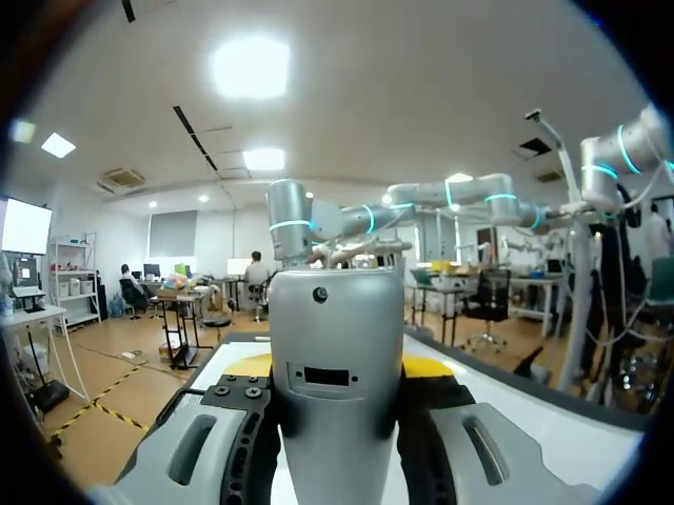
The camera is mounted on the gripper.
Let me know the depth of the spot at (448, 291). (in m)
About 2.0 m.
Kindly provide the distance between the spot at (420, 200) and the spot at (340, 421). (in m)
About 0.8 m.
How far does the camera sit from the spot at (214, 339) in m?
About 2.6 m.
From this vantage point, how far off is the spot at (420, 200) in m?
About 0.8 m.
